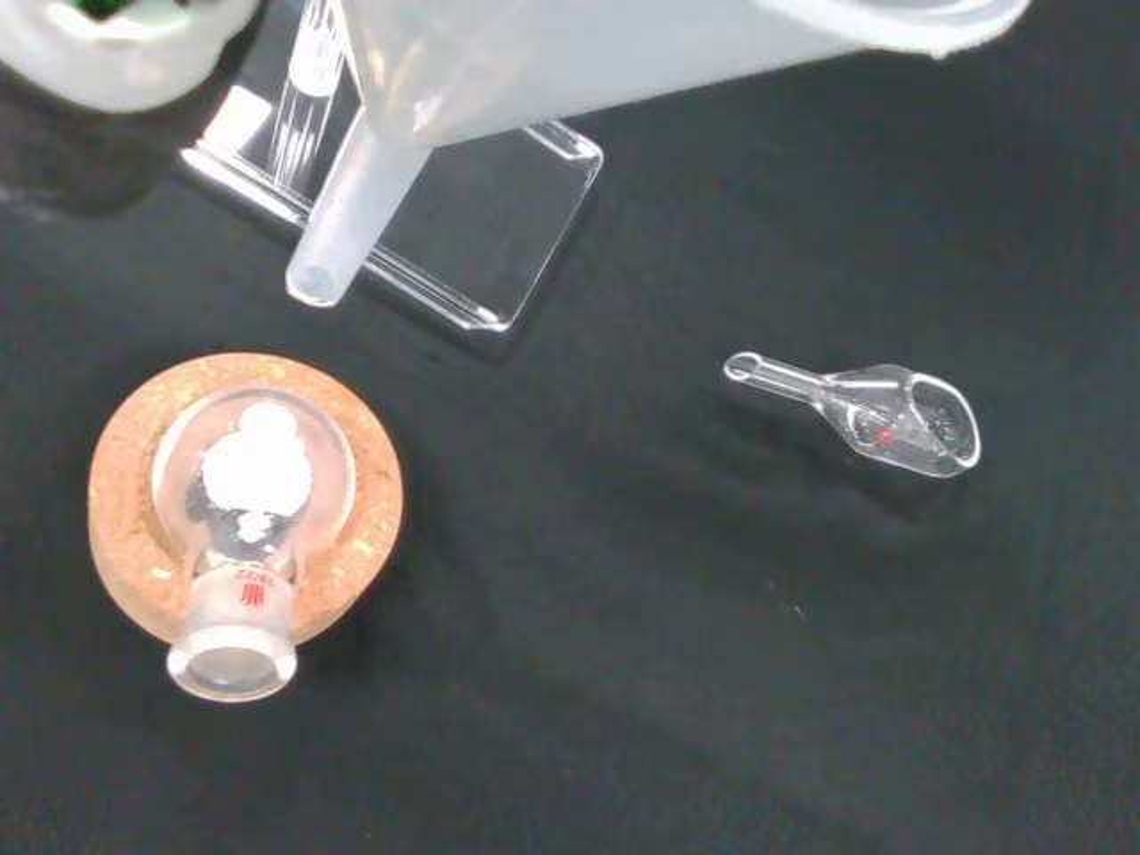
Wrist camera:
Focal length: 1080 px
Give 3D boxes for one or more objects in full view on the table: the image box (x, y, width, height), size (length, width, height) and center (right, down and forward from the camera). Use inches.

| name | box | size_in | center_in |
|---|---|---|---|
| small glass scoop | [723, 353, 258, 124] | [3.9, 1.2, 0.9] | [4.2, -0.3, 15.9] |

